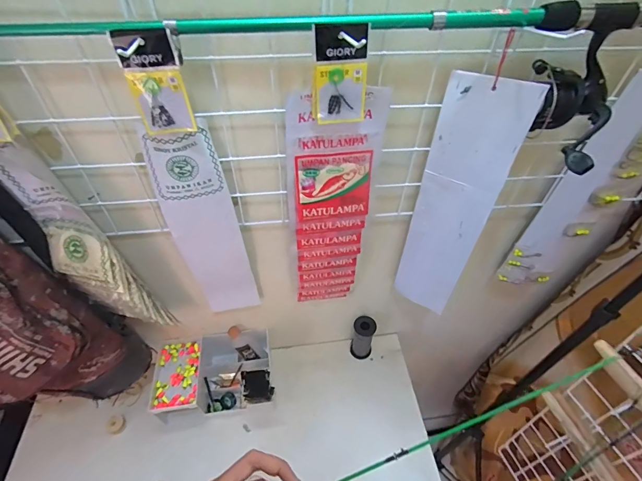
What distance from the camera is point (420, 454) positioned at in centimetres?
67.7

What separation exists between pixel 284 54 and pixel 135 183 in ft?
0.84

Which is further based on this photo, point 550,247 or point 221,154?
point 550,247

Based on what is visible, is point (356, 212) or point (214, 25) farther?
point (356, 212)

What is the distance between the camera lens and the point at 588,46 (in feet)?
1.20

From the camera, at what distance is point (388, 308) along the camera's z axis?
811 mm

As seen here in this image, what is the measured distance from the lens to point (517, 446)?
2.802 feet

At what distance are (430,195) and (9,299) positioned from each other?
0.56m

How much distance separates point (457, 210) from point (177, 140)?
0.37m

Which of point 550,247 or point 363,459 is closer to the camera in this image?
point 550,247

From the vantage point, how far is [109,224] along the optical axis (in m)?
0.49

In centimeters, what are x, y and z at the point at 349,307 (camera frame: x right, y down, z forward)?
(6.3, 14.8, 77.8)

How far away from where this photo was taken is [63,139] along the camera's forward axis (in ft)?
1.30

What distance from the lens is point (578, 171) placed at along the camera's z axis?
14.41 inches

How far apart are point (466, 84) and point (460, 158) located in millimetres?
91

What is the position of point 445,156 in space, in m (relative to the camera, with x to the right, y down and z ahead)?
(0.160, -0.107, 0.454)

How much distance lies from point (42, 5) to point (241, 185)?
254 mm

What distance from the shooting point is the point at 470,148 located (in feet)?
1.43

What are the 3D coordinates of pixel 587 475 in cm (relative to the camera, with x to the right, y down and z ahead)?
(49.4, 43.5, 65.6)

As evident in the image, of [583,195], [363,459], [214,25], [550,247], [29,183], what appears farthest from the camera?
[363,459]

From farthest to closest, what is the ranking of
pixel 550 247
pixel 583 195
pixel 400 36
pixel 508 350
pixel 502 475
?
1. pixel 502 475
2. pixel 508 350
3. pixel 550 247
4. pixel 583 195
5. pixel 400 36

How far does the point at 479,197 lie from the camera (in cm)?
46.6

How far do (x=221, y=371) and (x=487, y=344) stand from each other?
2.394 feet
